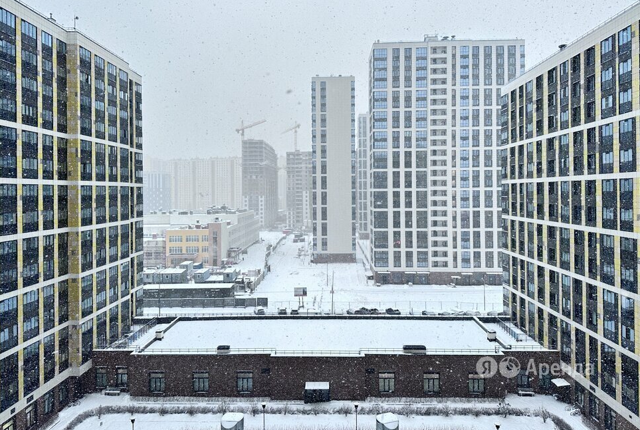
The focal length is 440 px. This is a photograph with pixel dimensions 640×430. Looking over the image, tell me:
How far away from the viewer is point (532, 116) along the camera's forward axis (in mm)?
43587

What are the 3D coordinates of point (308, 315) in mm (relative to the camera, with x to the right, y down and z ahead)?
(-1192, 10621, 46706)

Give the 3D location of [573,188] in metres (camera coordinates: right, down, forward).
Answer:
(20.97, -2.20, 36.64)

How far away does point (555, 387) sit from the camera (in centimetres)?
3717

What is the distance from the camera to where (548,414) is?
3419 centimetres

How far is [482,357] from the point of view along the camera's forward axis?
36.6 m

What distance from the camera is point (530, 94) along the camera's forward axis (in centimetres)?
4393

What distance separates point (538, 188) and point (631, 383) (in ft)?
62.3

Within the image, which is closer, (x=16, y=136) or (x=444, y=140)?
(x=16, y=136)

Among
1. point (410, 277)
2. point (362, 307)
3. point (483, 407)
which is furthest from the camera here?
point (410, 277)

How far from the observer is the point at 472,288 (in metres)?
73.5

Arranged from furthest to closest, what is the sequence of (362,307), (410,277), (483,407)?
1. (410,277)
2. (362,307)
3. (483,407)

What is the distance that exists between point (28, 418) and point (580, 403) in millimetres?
41859

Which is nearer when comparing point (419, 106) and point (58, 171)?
point (58, 171)

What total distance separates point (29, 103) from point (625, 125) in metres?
42.3

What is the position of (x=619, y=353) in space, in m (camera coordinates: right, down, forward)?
(20.46, 9.50, 30.30)

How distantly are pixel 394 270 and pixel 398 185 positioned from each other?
15176 mm

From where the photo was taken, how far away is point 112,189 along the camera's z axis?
42.6 metres

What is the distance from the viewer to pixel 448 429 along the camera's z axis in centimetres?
3185

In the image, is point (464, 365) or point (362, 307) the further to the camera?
point (362, 307)

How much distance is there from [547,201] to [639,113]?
13.1m

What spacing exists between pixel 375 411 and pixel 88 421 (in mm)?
22152

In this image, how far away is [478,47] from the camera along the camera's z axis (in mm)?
78330
